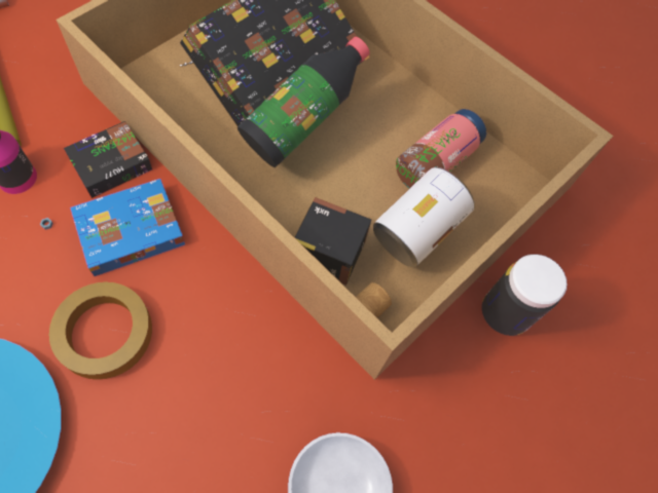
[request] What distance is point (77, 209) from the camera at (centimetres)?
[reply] 72.6 cm.
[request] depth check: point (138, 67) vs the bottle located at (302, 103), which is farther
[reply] Point (138, 67).
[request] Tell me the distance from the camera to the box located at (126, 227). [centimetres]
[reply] 72.0 cm.
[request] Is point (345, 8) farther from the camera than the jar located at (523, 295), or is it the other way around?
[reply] Point (345, 8).
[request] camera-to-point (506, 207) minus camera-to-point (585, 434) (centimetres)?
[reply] 12.8 cm.
